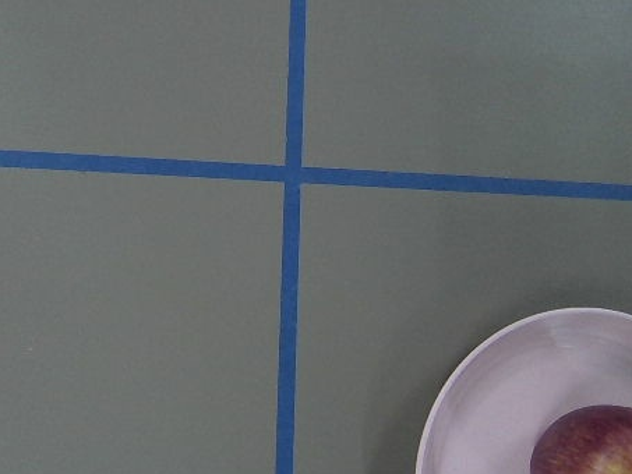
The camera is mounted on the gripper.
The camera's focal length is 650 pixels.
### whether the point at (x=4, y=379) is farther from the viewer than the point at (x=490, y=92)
No.

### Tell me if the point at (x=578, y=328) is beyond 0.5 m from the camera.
No.

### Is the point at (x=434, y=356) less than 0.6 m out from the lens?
Yes.

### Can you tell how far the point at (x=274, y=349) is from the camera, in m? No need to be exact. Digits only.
0.37

